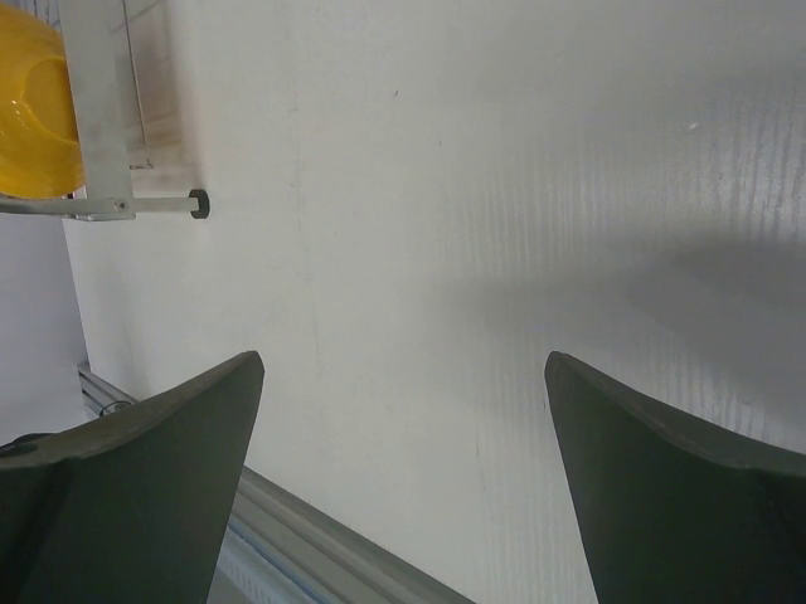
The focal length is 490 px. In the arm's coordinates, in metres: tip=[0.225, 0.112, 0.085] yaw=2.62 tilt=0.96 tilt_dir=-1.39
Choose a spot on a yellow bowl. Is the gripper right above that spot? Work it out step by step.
Yellow bowl: at (40, 154)
Where the gripper would land: (526, 323)
Offset right in the image ≈ -0.308 m
Offset up in the image ≈ 0.082 m
Image right, in the arm's axes = (cos(yaw), sin(yaw)) = (cos(2.62), sin(2.62)) = (-0.867, 0.498)
Image up, in the arm's axes = (-sin(yaw), cos(yaw)) = (-0.498, -0.867)
Move = offset right · image right + offset up · image up = -0.308 · (-0.867, 0.498) + 0.082 · (-0.498, -0.867) = (0.226, -0.224) m
Goal = tip + move = (0.225, 0.112) + (0.226, -0.224) = (0.451, -0.112) m
Distance to move = √(0.226² + (-0.224)²) = 0.318 m
Lined up (within 0.02 m)? 0.318 ≥ 0.02, so no
